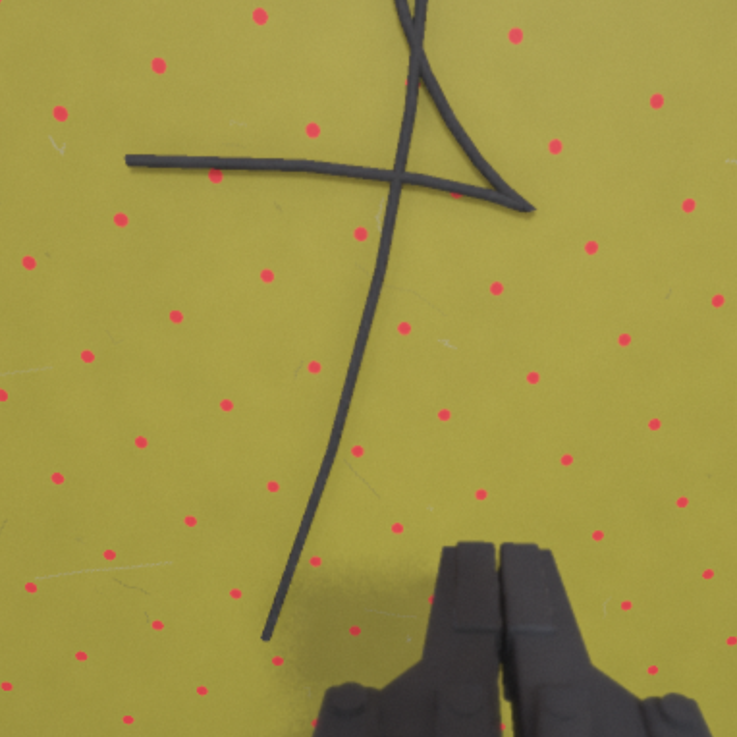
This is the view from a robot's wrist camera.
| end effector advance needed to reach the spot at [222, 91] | 0.071 m |
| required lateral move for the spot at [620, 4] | right |
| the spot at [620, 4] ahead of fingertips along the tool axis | 0.076 m |
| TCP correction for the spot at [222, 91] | left 0.071 m, then up 0.099 m |
